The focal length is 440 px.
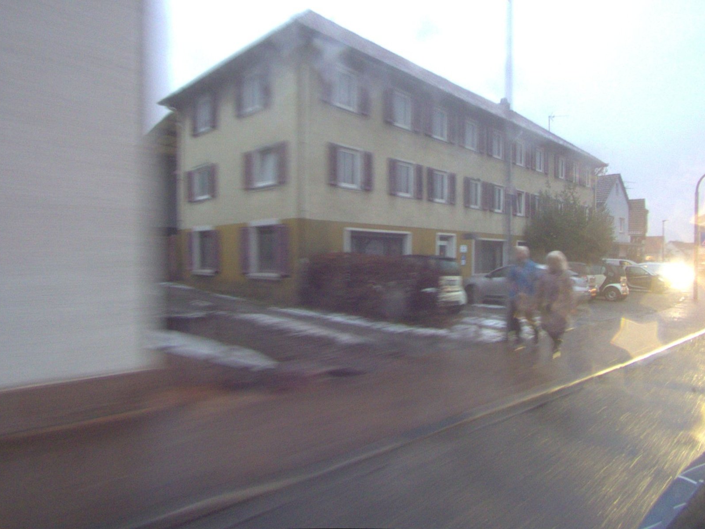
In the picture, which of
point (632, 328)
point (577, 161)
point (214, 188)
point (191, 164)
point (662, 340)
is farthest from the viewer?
point (577, 161)

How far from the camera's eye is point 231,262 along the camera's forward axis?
14.9 metres

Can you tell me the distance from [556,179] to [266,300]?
63.3 ft

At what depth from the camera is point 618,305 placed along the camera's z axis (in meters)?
15.9

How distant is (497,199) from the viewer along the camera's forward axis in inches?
813

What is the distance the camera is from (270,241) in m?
13.7

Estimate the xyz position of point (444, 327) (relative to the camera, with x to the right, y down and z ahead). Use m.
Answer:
(1.89, 1.25, 9.11)

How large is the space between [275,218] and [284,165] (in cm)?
154

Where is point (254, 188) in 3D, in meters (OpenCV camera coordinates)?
(-3.13, -2.33, 13.83)

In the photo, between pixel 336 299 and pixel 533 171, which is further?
pixel 533 171

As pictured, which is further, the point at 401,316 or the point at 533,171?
the point at 533,171

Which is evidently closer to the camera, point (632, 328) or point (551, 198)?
point (632, 328)

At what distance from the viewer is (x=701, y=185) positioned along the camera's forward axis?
842 inches

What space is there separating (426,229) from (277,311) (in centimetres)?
750

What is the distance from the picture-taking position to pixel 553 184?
2459 centimetres

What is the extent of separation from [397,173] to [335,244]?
12.2ft

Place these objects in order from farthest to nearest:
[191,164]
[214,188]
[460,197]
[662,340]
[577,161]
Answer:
[577,161] > [460,197] > [191,164] > [214,188] > [662,340]

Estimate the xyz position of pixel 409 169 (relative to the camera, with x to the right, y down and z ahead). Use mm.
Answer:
(2066, -3394, 16173)

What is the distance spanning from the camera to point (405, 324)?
30.6ft

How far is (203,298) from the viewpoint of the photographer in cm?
1321

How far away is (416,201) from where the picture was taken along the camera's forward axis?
52.9 feet

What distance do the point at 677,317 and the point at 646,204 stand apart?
4499 centimetres

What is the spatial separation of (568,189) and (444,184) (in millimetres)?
12520
